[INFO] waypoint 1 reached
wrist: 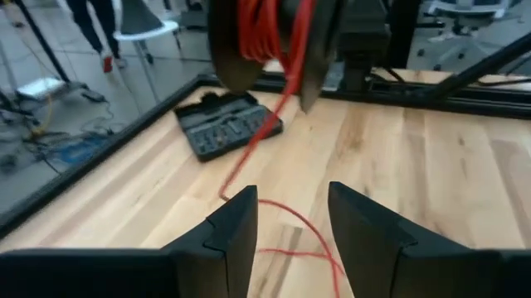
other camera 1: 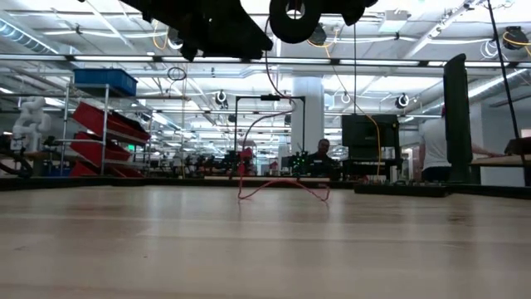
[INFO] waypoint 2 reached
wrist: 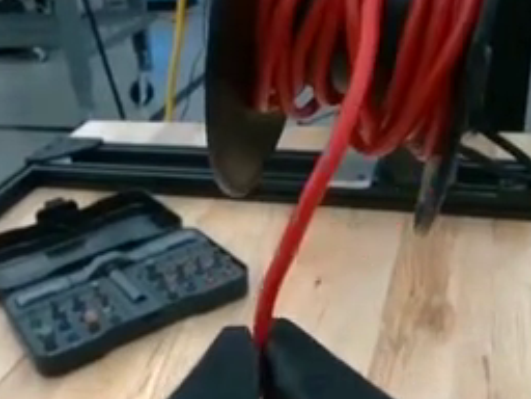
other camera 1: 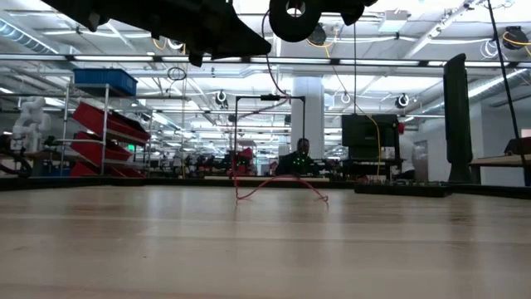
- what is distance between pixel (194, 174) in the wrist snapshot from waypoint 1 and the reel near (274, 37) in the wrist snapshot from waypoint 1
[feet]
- 1 foot
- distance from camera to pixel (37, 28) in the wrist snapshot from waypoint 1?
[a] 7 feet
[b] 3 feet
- a
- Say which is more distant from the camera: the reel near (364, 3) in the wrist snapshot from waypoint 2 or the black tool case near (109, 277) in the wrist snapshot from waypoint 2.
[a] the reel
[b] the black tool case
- b
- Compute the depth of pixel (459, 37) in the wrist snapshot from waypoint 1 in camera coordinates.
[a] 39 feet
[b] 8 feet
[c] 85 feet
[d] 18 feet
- b
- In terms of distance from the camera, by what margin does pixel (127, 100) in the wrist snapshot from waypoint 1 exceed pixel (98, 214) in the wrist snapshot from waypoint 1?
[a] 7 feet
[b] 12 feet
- a
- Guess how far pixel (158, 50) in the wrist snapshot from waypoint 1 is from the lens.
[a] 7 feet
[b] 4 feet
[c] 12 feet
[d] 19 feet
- c
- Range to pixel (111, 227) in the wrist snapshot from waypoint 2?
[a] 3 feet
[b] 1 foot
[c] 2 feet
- c
